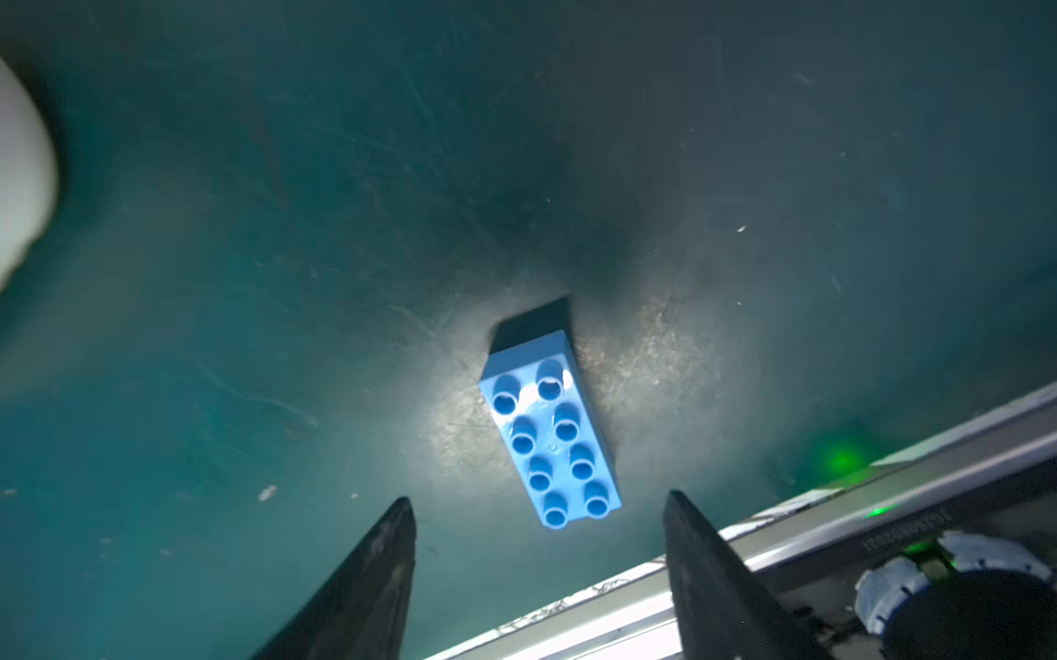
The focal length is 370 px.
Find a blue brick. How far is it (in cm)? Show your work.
Location: (534, 392)
Opposite edges: (517, 346), (580, 517)
Apparent size = sqrt((580 - 517)**2 + (517 - 346)**2) = 182 px
Physical size ~ 6.7 cm
Depth = focal length * physical size / apparent size = 370 * 6.7 / 182 = 13.6 cm
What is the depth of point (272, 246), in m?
0.135
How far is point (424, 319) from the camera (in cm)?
14.1
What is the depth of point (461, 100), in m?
0.116
